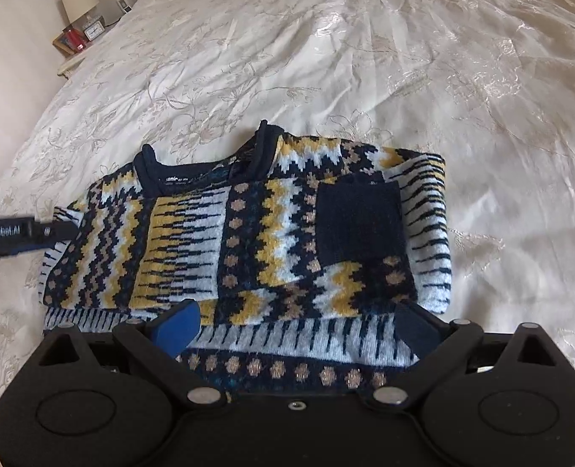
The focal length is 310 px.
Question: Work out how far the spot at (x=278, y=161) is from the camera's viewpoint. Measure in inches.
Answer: Approximately 11.2 inches

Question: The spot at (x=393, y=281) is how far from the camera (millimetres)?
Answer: Approximately 197 millimetres

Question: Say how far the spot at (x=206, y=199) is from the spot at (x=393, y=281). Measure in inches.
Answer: Approximately 6.9 inches

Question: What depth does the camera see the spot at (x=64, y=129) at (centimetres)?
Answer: Approximately 51.4 centimetres

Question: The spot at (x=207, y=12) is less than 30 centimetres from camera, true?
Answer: No

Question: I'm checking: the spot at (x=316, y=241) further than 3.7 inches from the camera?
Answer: Yes

